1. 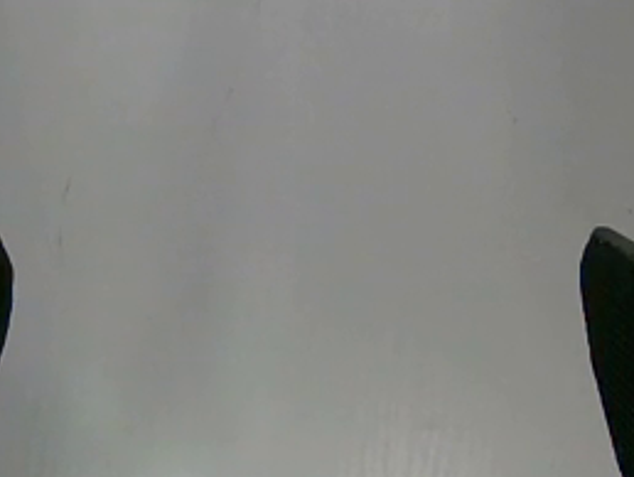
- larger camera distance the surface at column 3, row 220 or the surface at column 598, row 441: the surface at column 598, row 441
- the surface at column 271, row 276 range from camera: 0.395 m
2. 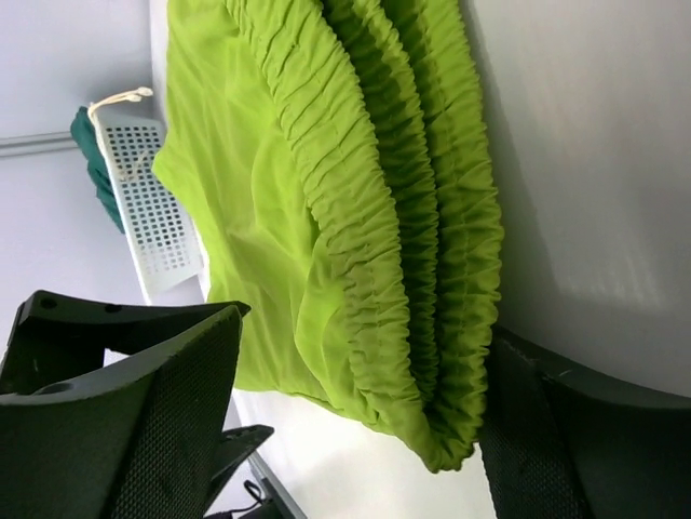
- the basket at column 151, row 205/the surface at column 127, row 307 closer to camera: the surface at column 127, row 307
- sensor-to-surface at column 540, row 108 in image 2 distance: 0.116 m
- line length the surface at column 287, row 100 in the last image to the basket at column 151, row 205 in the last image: 0.763 m
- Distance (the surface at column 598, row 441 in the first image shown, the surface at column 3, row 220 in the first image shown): 0.262 m
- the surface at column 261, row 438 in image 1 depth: 0.386 m
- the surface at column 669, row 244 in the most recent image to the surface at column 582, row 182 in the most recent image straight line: 0.027 m
